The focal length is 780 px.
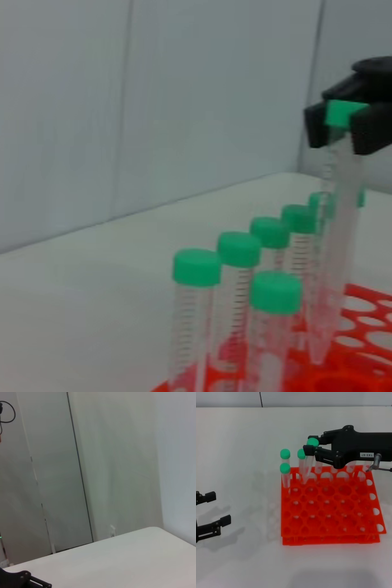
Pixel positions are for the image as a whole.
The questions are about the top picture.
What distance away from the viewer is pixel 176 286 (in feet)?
1.093

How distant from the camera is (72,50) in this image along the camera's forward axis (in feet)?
2.122

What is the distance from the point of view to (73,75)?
65.6 centimetres

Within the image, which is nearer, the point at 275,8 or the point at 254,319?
the point at 254,319

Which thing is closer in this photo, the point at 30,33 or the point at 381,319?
the point at 381,319

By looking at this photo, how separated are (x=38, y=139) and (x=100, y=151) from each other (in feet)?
0.262

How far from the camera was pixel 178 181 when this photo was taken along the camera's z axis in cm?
82.5

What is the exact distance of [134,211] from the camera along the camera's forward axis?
776 millimetres

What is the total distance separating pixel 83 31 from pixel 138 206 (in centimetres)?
20.0

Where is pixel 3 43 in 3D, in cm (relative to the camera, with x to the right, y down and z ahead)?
(-14.7, -11.6, 58.6)

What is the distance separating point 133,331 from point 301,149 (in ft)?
1.806

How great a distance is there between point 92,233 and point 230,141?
0.243 m

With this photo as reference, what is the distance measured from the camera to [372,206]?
911 millimetres

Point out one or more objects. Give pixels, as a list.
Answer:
- test tube (333, 245)

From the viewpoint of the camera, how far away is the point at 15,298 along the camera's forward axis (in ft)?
1.824

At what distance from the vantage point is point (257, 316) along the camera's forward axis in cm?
31.6

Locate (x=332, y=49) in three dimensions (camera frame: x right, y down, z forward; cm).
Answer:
(17.0, -18.4, 97.9)

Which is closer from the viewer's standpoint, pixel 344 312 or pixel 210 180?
pixel 344 312
